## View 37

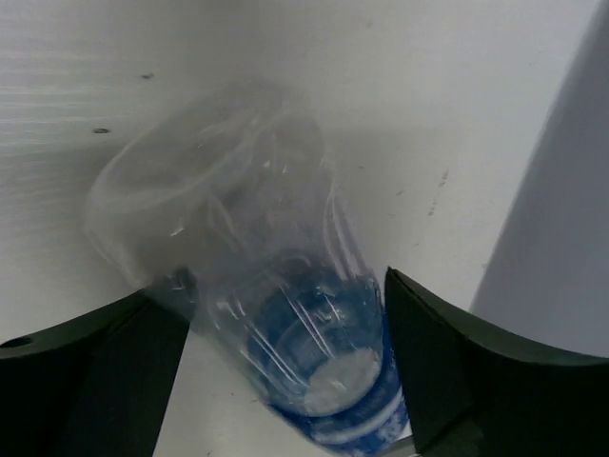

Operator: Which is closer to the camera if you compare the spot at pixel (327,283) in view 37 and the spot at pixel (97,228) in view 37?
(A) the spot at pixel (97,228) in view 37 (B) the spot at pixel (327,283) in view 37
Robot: A
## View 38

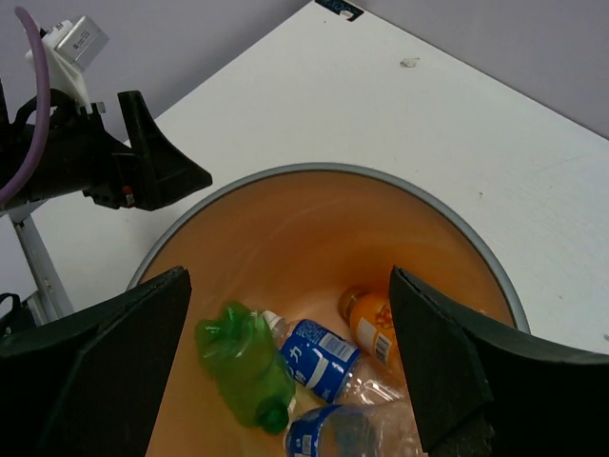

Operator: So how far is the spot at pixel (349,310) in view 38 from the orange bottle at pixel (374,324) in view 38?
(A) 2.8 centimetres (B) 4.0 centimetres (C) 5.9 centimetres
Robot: C
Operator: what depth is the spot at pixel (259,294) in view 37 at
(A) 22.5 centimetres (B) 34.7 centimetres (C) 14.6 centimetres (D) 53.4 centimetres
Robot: C
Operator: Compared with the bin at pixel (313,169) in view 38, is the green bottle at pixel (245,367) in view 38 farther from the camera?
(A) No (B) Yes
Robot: B
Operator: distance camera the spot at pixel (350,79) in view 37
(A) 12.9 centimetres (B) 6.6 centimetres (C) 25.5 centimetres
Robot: A
